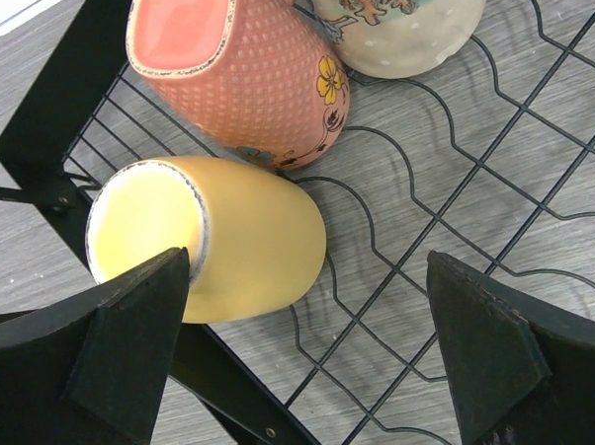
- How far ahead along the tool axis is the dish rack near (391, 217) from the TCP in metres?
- ~0.077 m.
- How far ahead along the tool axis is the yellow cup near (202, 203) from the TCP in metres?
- ~0.017 m.
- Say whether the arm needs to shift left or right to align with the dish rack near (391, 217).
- Right.
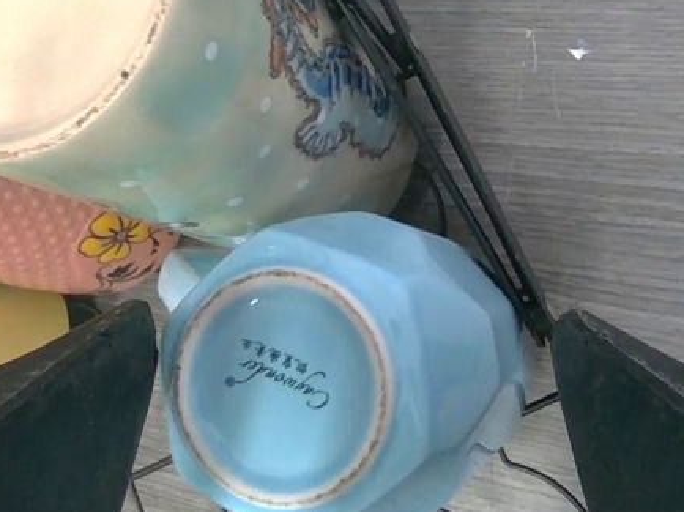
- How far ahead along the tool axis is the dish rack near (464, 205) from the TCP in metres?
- ~0.087 m.
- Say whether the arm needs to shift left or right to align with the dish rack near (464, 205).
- Right.
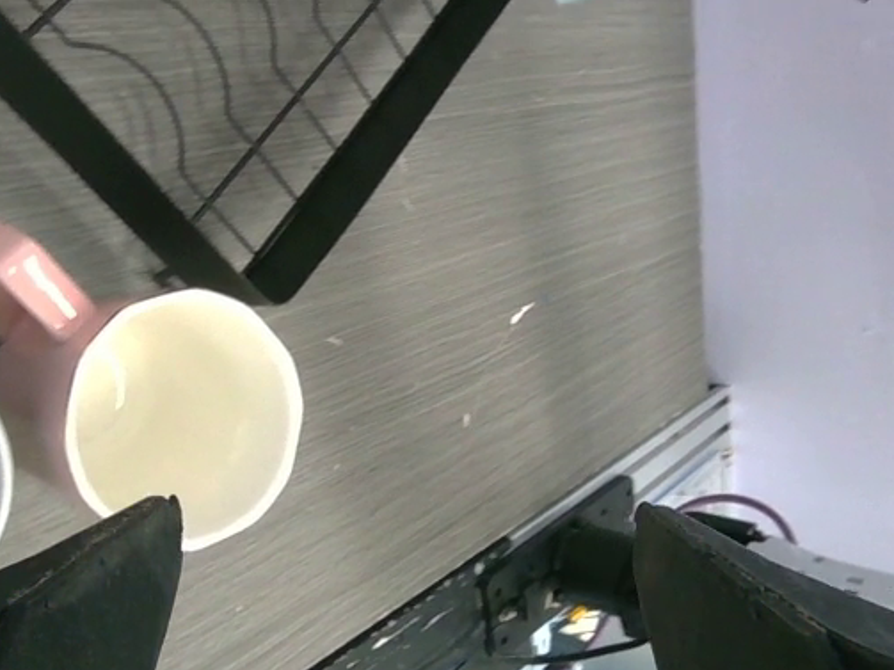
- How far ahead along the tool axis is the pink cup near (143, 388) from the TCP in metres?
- ~0.134 m.
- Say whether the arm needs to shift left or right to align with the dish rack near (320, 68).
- Left.
